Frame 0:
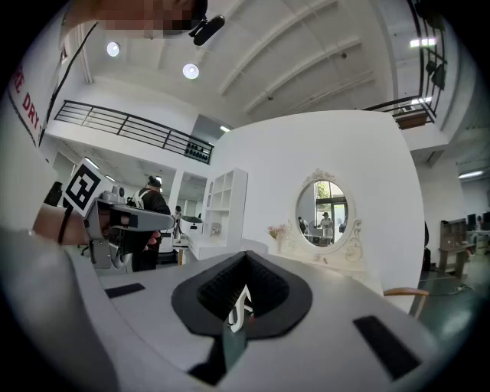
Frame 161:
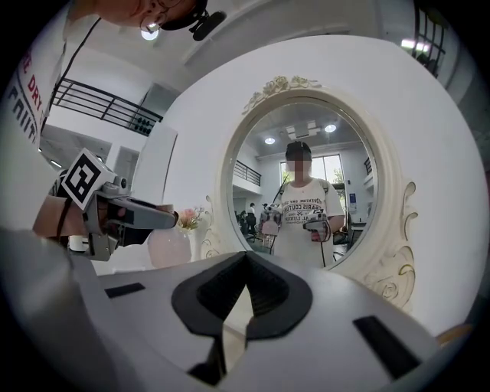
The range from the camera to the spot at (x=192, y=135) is 0.75 m.
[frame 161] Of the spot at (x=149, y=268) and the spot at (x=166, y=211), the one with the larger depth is the spot at (x=149, y=268).
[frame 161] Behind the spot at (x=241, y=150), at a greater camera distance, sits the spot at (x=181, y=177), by 0.25 m.
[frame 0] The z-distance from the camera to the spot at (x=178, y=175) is 3.17 m.
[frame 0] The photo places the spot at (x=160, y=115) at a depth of 3.13 m.
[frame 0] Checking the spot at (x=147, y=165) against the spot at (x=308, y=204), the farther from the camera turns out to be the spot at (x=147, y=165).
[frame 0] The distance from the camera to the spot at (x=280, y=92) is 3.50 m.
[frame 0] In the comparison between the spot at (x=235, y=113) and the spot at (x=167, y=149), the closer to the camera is the spot at (x=167, y=149).
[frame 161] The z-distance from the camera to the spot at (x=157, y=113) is 2.60 m.
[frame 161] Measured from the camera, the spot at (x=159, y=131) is 0.89 m away.
